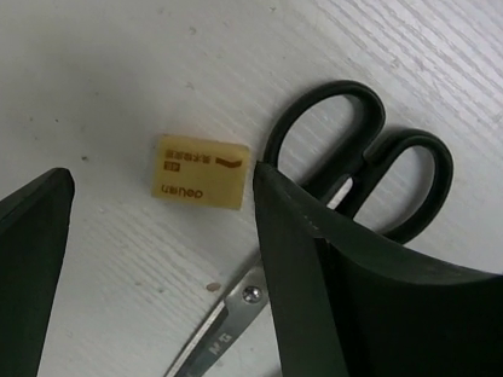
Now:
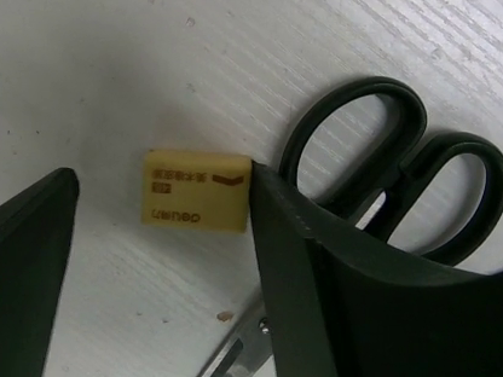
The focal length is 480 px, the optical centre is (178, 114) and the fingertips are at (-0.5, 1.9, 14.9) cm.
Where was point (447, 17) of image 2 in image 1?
[404, 34]
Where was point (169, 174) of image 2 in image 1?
[179, 155]
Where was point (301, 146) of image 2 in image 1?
[282, 137]
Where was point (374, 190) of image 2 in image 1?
[341, 175]
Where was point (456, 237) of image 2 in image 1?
[411, 218]
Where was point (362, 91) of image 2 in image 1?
[332, 91]
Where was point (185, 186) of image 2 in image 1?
[192, 166]
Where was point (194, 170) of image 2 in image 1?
[200, 153]
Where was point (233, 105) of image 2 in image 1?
[226, 102]
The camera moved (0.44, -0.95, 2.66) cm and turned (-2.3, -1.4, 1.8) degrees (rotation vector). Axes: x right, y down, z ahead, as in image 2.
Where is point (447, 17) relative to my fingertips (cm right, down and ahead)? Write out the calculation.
Match in image 1: (404, 34)
Lens distortion: small
Without the rotation = (404, 34) rotated by (2.3, 1.4, -1.8) degrees = (417, 6)
Disparity in x = 417 - 447 = -30 px
Pixels from centre = 417 - 178 = 239 px
Depth = (focal length × move right - pixels from centre × move ahead) / disparity = (480 × 0.44 - 239 × 2.66) / (-30) = (211.2 - 635.74) / (-30) = -424.54 / (-30) = 14.2 cm
Right of the camera = (x - centre x) × depth / focal length = (447 - 178) × 14.2 / 480 = 8.0 cm
Down from the camera = (y - centre y) × depth / focal length = (17 - 114) × 14.2 / 480 = -2.9 cm
Offset = (right, down, depth) - fingertips = (8.0, -2.9, 14.2) - (-0.5, 1.9, 14.9) = (8.5, -4.8, -0.7) cm
Between the fingers? no
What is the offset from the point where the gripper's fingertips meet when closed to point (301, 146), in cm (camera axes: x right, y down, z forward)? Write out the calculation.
Match in image 1: (282, 137)
Lens distortion: small
Without the rotation = (282, 137) rotated by (2.3, 1.4, -1.8) degrees = (295, 114)
Disparity in y = 114 - 146 = -32 px
Pixels from centre = 114 - 114 = 0 px
Depth = (focal length × move down - pixels from centre × move ahead) / disparity = (480 × (-0.95) - 0 × 2.66) / (-32) = (-456 - 0) / (-32) = -456 / (-32) = 14.2 cm
Right of the camera = (x - centre x) × depth / focal length = (301 - 178) × 14.2 / 480 = 3.6 cm
Down from the camera = (y - centre y) × depth / focal length = (146 - 114) × 14.2 / 480 = 0.9 cm
Offset = (right, down, depth) - fingertips = (3.6, 0.9, 14.2) - (-0.5, 1.9, 14.9) = (4.1, -1.0, -0.7) cm
Between the fingers? maybe
